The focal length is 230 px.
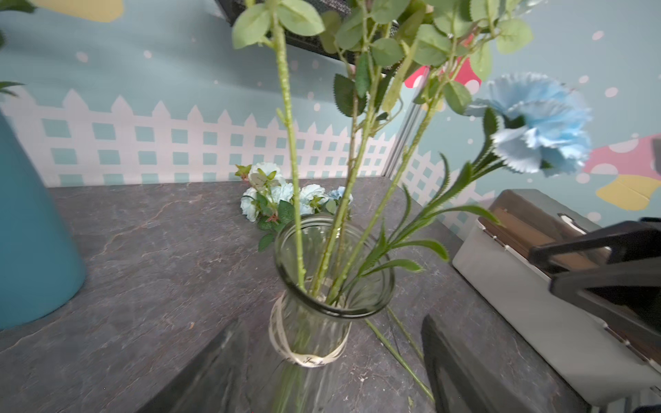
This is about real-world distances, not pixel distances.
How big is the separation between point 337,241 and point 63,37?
1.715 feet

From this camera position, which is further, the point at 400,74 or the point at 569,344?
the point at 569,344

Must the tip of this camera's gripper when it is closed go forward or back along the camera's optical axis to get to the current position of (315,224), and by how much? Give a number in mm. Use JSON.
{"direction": "forward", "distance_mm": 117}

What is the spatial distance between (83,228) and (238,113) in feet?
1.140

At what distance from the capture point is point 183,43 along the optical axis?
43.8 centimetres

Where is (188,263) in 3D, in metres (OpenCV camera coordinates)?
(-0.236, 0.097, 0.377)

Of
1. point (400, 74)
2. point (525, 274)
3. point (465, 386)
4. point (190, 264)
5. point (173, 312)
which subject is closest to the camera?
point (465, 386)

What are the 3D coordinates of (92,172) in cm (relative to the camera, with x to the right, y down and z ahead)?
(-48.5, -5.2, 46.3)

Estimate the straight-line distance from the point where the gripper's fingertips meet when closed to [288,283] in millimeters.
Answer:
63

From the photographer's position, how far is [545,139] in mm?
135

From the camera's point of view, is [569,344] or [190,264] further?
[569,344]

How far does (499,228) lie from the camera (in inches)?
19.63

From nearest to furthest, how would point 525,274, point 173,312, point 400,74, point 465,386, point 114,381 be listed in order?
point 465,386
point 400,74
point 114,381
point 173,312
point 525,274

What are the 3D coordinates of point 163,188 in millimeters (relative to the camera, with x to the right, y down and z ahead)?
(-366, -24, 495)

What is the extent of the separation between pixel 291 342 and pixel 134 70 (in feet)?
1.708

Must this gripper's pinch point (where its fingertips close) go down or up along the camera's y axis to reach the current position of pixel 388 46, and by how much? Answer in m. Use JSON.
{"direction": "up", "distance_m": 0.160}

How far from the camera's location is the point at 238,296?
357 mm

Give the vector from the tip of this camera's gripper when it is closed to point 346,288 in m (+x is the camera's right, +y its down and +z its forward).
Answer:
(0.012, 0.025, 0.116)

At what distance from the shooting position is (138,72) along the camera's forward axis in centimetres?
42.4

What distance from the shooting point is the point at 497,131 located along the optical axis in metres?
0.156

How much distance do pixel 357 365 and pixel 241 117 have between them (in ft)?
1.771

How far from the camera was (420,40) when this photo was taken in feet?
0.651

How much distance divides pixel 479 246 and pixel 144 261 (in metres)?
0.652

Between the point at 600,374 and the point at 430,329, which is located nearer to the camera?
the point at 430,329

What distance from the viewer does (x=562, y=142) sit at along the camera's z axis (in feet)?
0.436

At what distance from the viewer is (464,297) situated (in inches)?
20.20

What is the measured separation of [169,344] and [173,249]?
154 millimetres
